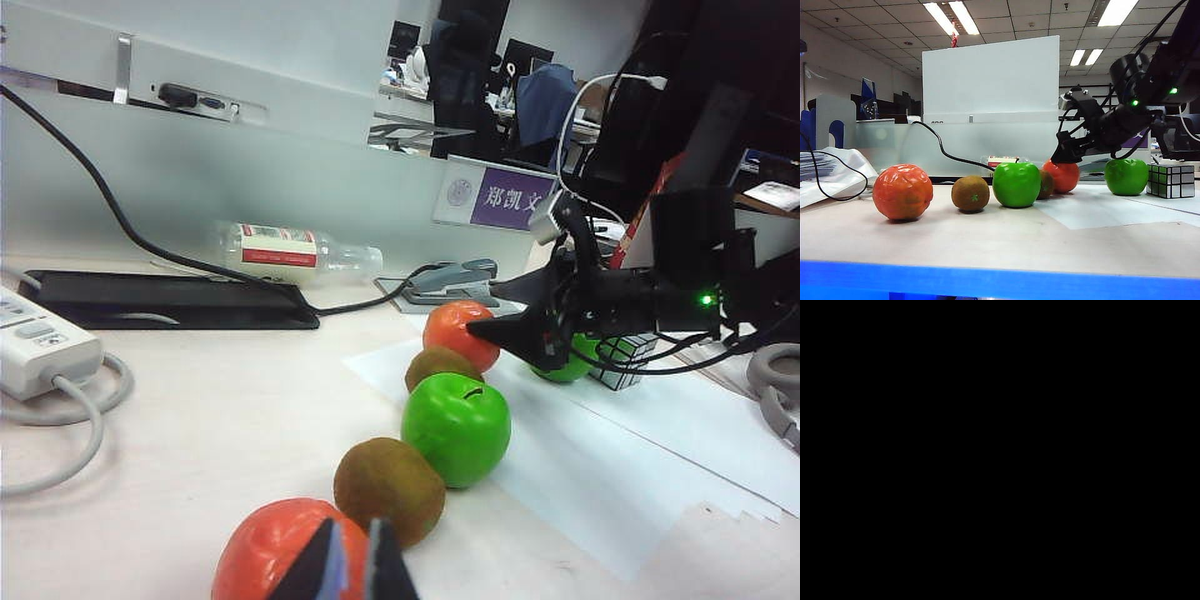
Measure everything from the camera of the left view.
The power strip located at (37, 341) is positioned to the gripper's left.
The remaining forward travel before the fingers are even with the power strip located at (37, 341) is 10 in.
